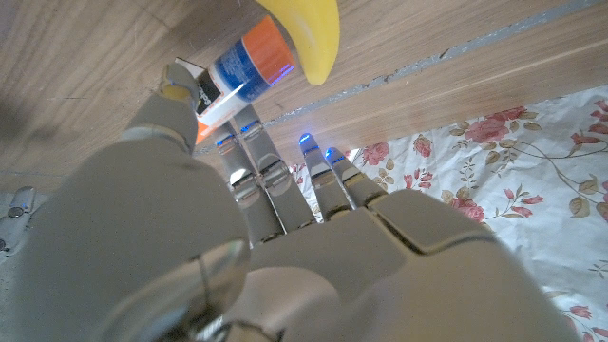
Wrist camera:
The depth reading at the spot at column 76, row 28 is 15.4 centimeters.
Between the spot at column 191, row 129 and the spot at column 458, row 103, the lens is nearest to the spot at column 191, row 129.
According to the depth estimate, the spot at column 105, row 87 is 21.7 centimeters from the camera.
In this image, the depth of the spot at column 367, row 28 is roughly 18.3 centimeters.
